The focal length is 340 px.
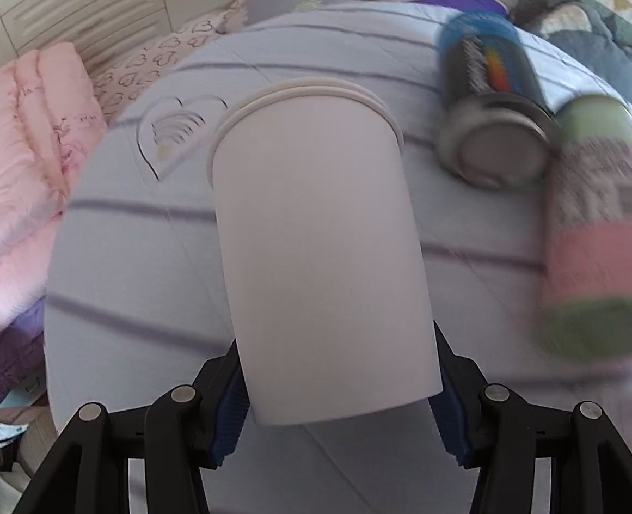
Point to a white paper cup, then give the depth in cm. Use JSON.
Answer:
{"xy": [318, 254], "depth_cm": 8.0}

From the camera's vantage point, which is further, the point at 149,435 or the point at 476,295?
the point at 476,295

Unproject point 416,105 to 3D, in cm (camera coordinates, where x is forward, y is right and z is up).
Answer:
(18.9, 6.3, 9.5)

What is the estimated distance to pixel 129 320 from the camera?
0.130 meters

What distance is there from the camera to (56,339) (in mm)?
125

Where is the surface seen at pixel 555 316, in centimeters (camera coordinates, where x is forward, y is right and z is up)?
(10.5, 9.3, -2.4)

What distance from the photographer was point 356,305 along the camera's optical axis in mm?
78

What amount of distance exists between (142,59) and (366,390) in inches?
54.65

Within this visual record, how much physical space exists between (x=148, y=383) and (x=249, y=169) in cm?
9.6

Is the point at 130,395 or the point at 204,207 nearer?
the point at 130,395

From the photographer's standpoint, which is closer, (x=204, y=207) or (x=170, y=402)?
(x=170, y=402)

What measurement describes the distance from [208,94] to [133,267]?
12.4 cm

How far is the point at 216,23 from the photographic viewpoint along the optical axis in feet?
3.553

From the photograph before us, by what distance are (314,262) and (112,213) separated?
0.134m

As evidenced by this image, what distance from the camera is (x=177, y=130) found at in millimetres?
180

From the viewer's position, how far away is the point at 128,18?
1.143 m

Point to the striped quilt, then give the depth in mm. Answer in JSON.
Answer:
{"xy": [136, 274], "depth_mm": 140}

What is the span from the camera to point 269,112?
0.280 ft

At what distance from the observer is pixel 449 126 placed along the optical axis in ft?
0.453
